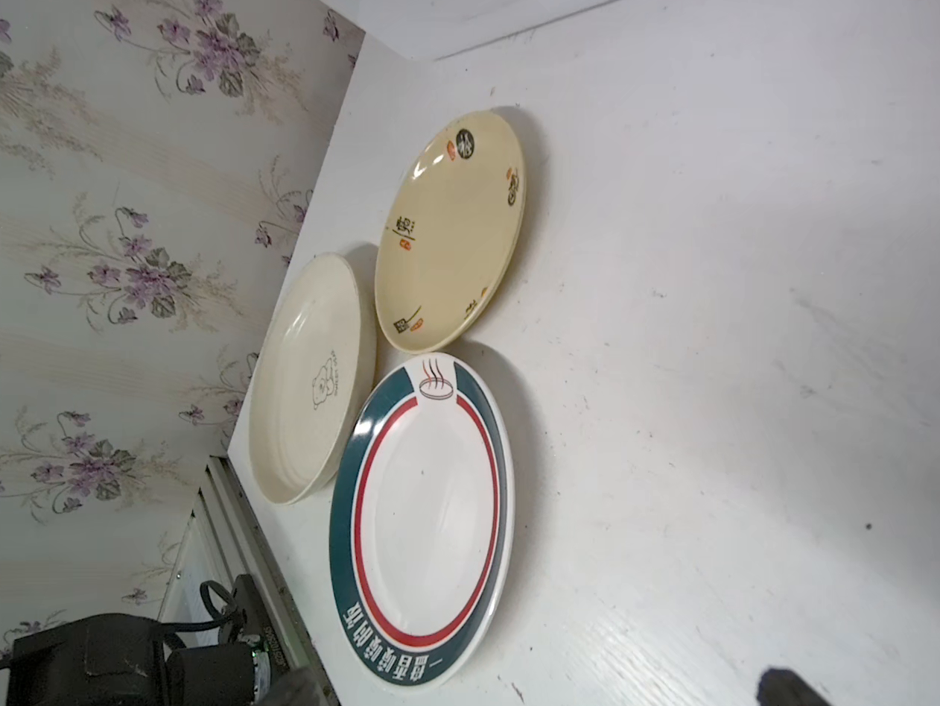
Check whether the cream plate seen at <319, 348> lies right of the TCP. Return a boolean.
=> false
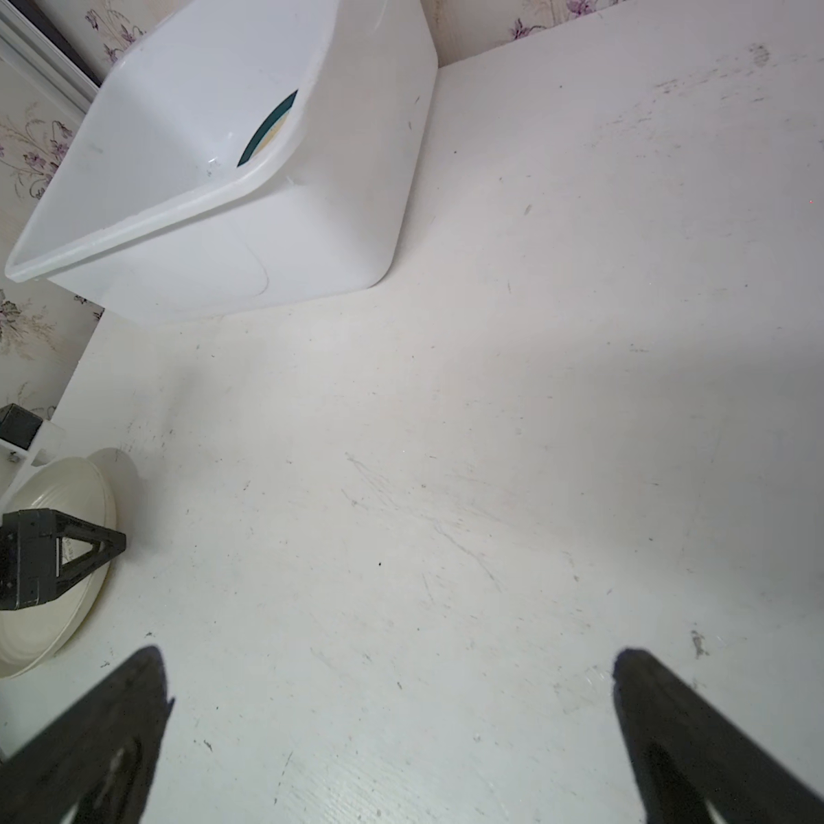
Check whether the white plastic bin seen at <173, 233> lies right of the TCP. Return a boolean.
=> false
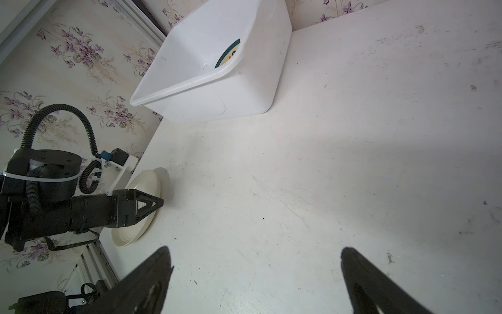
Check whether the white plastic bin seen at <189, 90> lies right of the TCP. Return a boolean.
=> false
